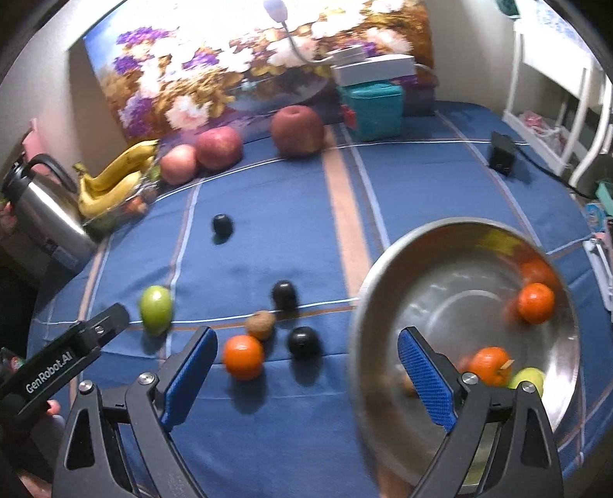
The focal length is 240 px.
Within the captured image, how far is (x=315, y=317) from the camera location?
195mm

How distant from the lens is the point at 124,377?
186 mm

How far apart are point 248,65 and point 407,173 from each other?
0.956ft

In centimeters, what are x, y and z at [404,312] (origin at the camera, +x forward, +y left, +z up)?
(18.2, -8.2, -5.2)

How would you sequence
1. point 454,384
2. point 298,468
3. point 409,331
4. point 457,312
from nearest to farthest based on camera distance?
1. point 454,384
2. point 409,331
3. point 298,468
4. point 457,312

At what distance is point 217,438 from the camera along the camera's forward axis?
0.477ft

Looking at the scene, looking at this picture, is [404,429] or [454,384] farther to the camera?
[404,429]

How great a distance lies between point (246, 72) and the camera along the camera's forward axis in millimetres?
293

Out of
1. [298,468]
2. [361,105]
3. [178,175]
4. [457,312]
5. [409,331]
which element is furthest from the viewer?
[178,175]

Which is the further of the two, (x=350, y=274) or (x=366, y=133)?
(x=366, y=133)

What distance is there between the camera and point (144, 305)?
197 mm

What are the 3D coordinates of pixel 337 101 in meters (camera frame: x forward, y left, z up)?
(0.339, -0.052, 0.247)

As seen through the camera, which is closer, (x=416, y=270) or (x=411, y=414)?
(x=411, y=414)

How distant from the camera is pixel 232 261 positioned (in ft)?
0.800

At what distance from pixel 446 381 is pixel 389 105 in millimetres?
329

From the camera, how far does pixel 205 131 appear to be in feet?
1.066

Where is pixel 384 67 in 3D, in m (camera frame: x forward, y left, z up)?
(0.241, -0.104, 0.248)

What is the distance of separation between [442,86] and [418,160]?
287 mm

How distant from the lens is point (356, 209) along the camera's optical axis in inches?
9.86

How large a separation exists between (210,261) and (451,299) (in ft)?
0.812

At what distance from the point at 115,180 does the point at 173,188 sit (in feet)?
0.410

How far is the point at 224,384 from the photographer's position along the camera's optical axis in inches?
6.85

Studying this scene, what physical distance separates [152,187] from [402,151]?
393mm
